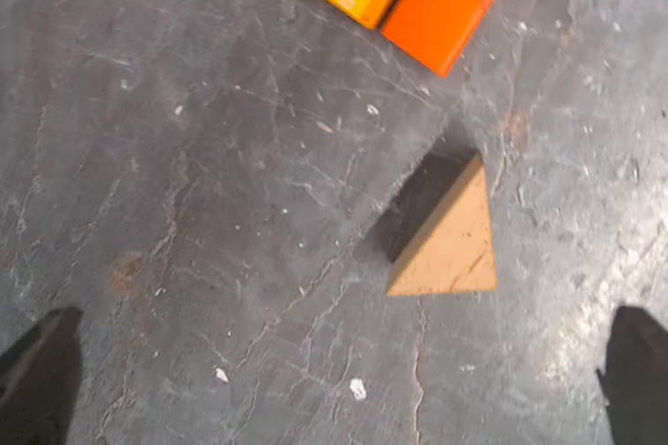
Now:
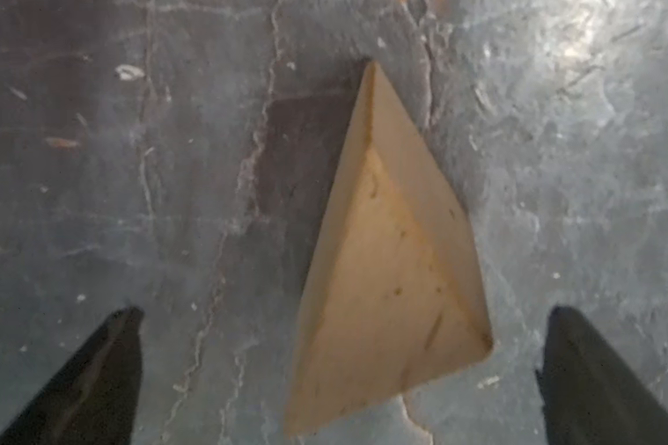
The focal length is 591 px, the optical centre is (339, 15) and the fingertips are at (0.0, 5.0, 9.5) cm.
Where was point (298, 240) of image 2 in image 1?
[406, 228]
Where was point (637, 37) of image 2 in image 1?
[597, 197]
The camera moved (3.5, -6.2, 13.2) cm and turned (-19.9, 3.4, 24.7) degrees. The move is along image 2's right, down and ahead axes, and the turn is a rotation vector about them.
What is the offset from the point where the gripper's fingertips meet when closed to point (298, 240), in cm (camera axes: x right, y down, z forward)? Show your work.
In image 1: (406, 228)
Lens distortion: small
With the camera's turn undone = (406, 228) rotated by (19.9, -3.4, -24.7) degrees = (404, -17)
Shift in y = -17 - 240 = -257 px
Pixels from centre = -17 - 15 = -32 px
Depth = (focal length * move down - pixels from centre * move ahead) / shift = (591 * (-6.2) - (-32) * 13.2) / (-257) = (-3664.2 - (-422.4)) / (-257) = -3241.8 / (-257) = 12.6 cm
Right of the camera: about -0.9 cm
Down from the camera: about 4.5 cm
Offset = (right, down, depth) - fingertips = (-0.9, 4.5, 12.6) - (0.0, 5.0, 9.5) = (-0.9, -0.5, 3.1) cm
Between the fingers? no
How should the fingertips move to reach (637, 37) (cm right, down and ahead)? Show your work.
In image 1: (597, 197)
Lens distortion: small, but non-square pixels can throw off triangulation
Estimated depth: about 10.4 cm
Right of the camera = (x - centre x) * depth / focal length = (637 - 339) * 10.4 / 591 = 5.2 cm
Down from the camera = (y - centre y) * depth / focal length = (37 - 15) * 10.4 / 591 = 0.4 cm
Offset = (right, down, depth) - fingertips = (5.2, 0.4, 10.4) - (0.0, 5.0, 9.5) = (5.2, -4.6, 0.9) cm
Between the fingers? no
